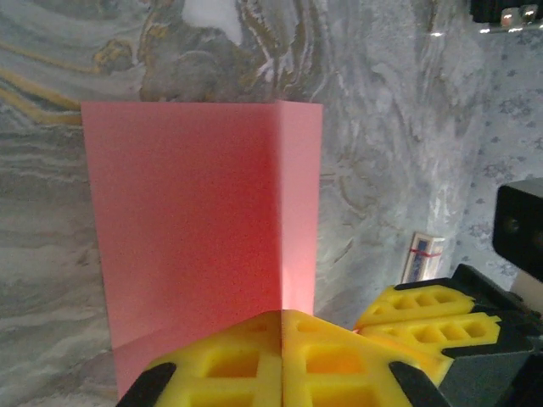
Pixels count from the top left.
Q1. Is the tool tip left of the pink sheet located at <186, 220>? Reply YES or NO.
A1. NO

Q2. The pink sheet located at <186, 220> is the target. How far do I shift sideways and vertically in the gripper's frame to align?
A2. left by 1.0 inches, up by 1.1 inches

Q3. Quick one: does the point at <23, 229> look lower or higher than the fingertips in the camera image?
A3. higher

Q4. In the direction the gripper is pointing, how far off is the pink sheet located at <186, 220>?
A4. 0.5 inches

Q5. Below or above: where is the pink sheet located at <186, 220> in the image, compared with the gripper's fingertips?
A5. above

